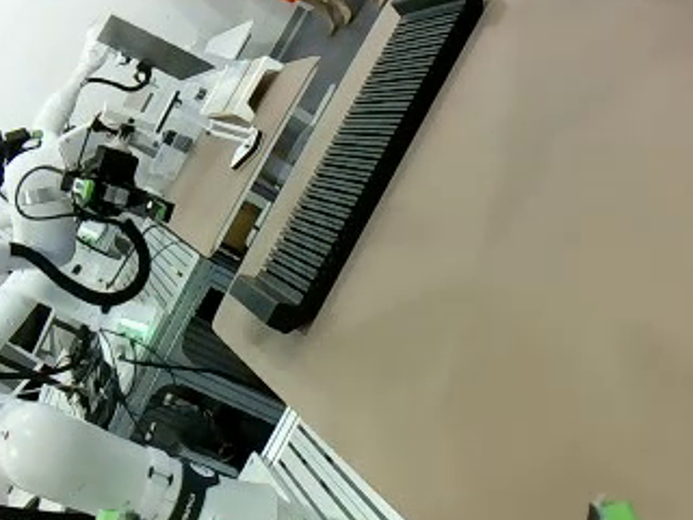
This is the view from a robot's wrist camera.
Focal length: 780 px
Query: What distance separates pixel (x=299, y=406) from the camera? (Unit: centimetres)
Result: 80.2 centimetres
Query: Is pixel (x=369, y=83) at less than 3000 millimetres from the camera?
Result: Yep
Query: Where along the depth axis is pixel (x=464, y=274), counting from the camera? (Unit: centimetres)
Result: 66.5 centimetres
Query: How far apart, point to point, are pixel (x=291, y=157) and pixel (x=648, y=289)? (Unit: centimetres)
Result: 149.1 centimetres
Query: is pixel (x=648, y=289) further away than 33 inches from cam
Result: Nope
